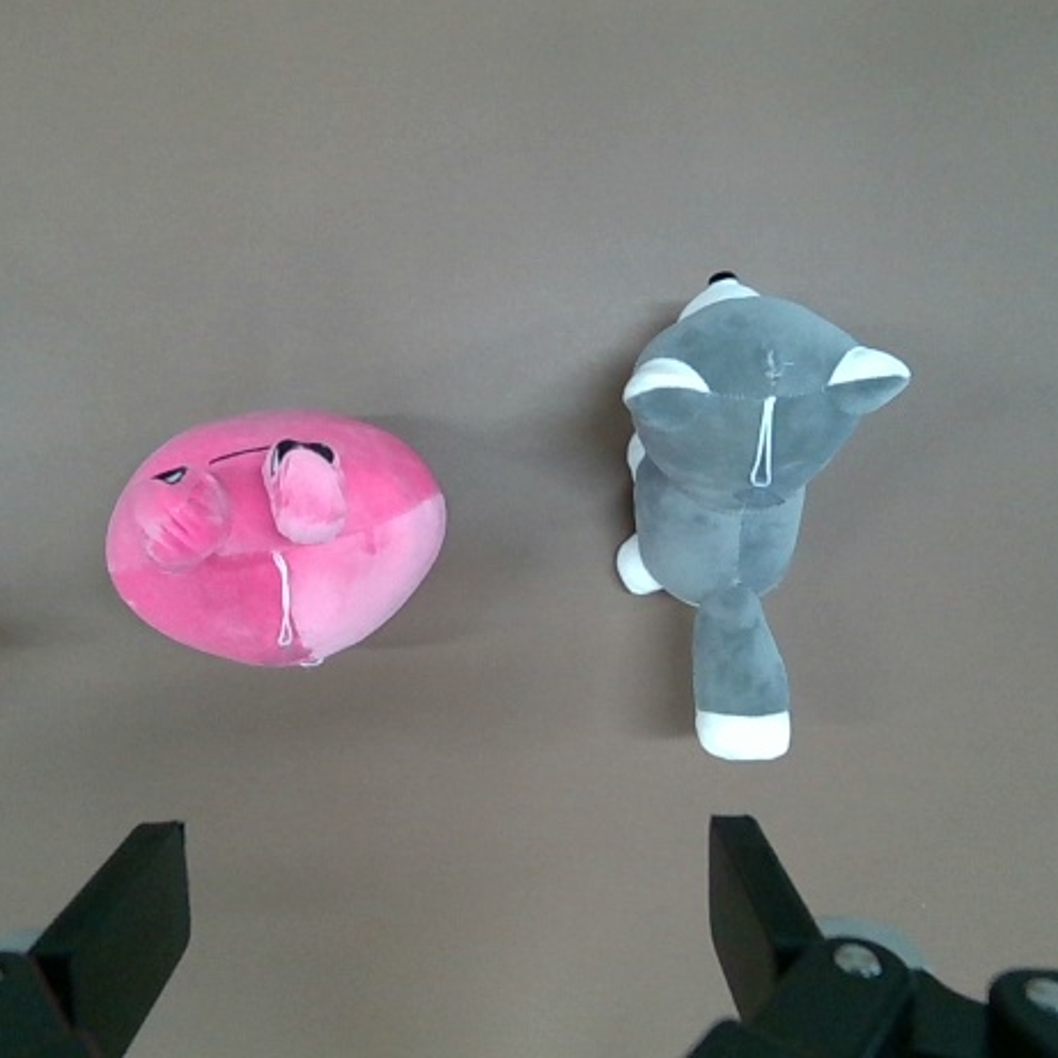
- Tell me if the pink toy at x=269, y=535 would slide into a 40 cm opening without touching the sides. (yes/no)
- yes
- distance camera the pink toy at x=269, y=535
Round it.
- 17 in
